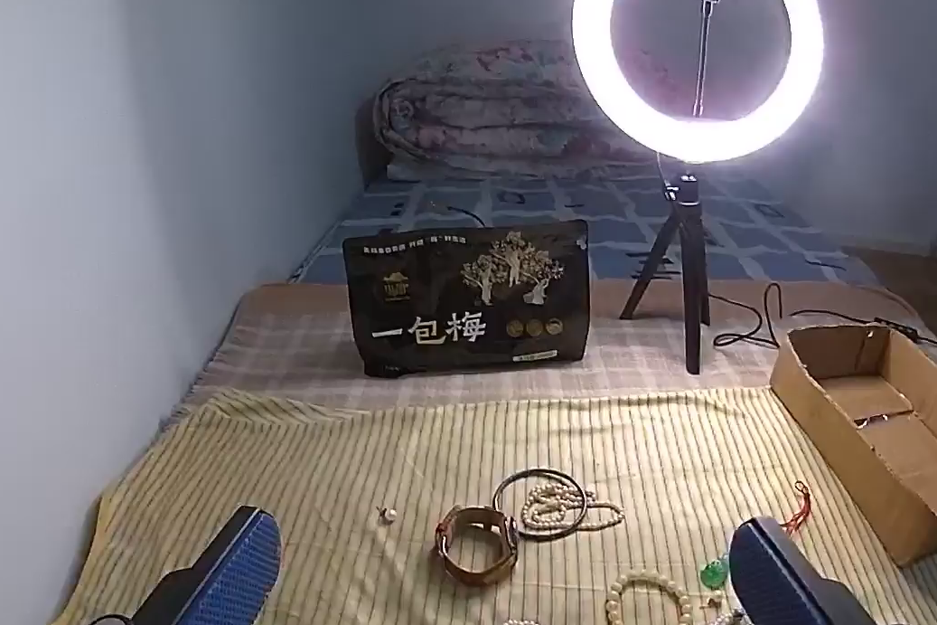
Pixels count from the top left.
Q1. To reach the black snack bag at [436, 300], which way would the cardboard box at [923, 459] need to slide across the image, right or left?
A1. Left.

Q2. Toward the brown watch at [466, 516]: must the cardboard box at [923, 459] shift left or right in the frame?
A2. Left.

Q3. In the robot's view, is the black snack bag at [436, 300] narrower than 30 cm? (Y/N)
A3. Y.

Q4. Is the black snack bag at [436, 300] down or up from the cardboard box at [923, 459], going by the image?
A4. Up.

Q5. In the image, does the black snack bag at [436, 300] appear up or down from the brown watch at [466, 516]?
A5. Up.

